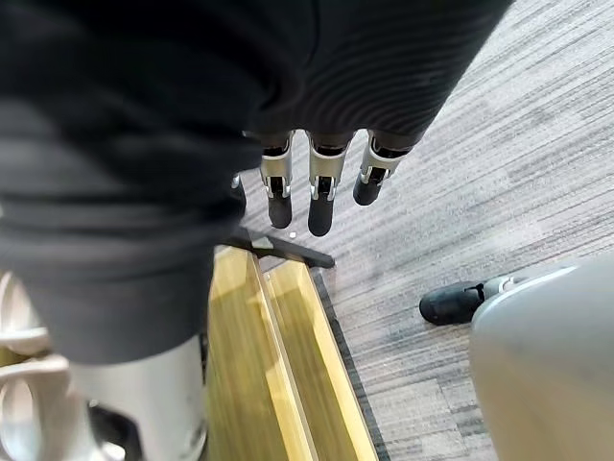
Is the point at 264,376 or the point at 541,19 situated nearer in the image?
the point at 264,376

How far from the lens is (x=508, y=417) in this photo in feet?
0.418

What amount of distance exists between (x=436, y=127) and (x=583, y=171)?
9.31 inches

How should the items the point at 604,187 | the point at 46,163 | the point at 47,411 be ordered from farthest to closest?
1. the point at 604,187
2. the point at 47,411
3. the point at 46,163

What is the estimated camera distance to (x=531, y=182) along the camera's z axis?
471 mm

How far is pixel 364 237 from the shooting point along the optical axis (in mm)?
596

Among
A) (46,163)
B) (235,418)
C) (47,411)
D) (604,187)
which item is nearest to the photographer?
(46,163)

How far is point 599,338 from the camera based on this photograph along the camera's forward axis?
0.100 m

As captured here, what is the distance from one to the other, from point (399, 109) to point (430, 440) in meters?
0.594

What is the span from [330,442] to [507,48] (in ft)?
2.455

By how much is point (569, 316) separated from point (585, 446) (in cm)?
4.6

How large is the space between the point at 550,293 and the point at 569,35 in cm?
61.7

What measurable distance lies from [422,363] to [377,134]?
0.520 m

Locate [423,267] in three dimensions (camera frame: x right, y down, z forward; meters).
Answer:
(0.229, 0.045, 0.534)

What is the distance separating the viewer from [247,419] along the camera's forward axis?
0.345 m

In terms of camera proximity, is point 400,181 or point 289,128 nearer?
point 289,128

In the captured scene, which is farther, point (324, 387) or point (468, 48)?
point (324, 387)

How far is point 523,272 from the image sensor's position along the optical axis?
46.3cm

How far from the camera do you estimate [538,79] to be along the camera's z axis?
484 mm

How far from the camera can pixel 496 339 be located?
134mm

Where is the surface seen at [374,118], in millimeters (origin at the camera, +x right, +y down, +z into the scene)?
(20, -33, 77)

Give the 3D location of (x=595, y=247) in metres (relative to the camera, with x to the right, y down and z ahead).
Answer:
(0.439, 0.006, 0.423)

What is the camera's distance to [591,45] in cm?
45.2
